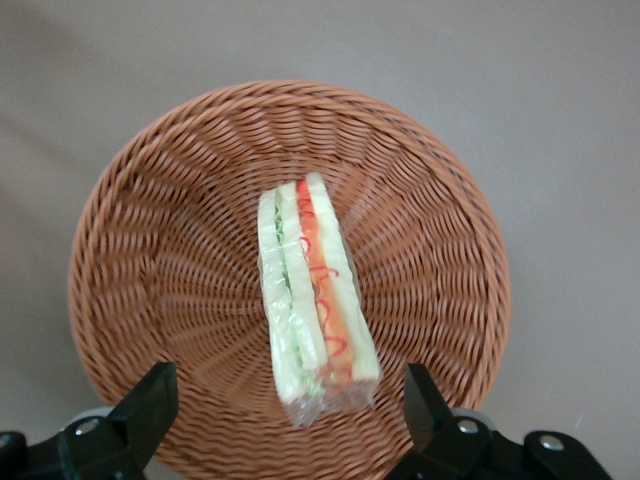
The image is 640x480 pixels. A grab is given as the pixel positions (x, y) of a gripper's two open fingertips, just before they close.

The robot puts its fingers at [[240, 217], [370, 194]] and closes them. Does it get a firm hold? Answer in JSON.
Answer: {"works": false, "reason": "slips"}

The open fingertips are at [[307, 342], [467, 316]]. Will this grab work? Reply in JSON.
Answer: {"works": false, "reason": "finger_hits_object"}

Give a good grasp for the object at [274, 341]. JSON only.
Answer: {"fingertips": [[243, 350], [402, 321]]}

